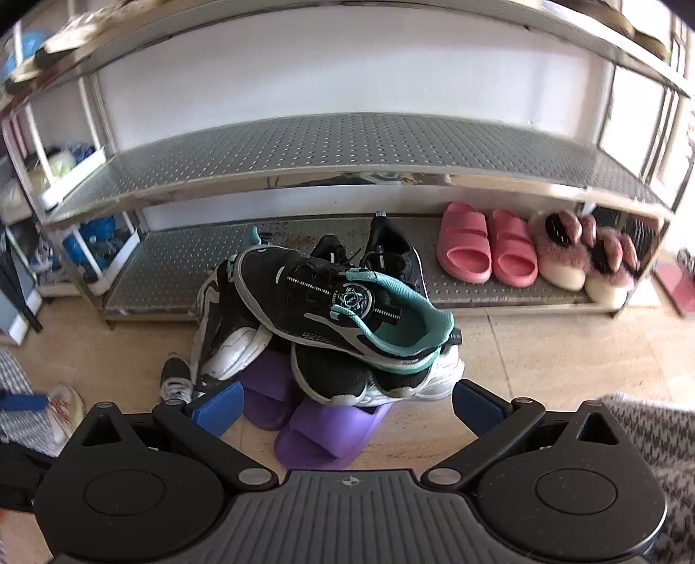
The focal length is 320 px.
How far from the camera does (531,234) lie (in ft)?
1.980

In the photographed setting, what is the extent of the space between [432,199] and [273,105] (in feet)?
1.369

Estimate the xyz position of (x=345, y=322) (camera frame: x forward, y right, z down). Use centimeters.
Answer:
(30.2, -0.5, 1.9)

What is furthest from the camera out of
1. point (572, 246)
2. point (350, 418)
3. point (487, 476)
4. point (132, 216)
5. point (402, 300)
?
point (132, 216)

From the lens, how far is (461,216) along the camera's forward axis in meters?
0.624

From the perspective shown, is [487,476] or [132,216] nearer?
[487,476]

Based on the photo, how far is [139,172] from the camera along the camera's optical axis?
442mm

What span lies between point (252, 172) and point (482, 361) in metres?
0.480

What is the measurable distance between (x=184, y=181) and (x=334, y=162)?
8.27 inches

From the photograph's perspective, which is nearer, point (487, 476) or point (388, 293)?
point (487, 476)

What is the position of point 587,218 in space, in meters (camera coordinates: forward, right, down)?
(0.518, 0.485, -0.174)

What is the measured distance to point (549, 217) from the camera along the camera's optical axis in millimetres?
553

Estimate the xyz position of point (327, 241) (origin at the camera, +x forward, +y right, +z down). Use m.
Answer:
(0.437, -0.033, -0.084)

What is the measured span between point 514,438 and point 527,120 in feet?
2.404

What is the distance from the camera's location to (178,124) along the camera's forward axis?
0.548m

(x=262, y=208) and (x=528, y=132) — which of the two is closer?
(x=528, y=132)

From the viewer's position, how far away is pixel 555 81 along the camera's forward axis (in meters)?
0.465

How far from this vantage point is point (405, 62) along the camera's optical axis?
48.1 cm

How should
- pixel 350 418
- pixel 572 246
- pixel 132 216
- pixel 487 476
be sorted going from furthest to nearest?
pixel 132 216 → pixel 572 246 → pixel 350 418 → pixel 487 476

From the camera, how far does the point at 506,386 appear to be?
0.500 metres

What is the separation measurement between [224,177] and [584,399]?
2.286 ft

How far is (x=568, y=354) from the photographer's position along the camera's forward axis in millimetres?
532

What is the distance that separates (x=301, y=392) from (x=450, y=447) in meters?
0.241
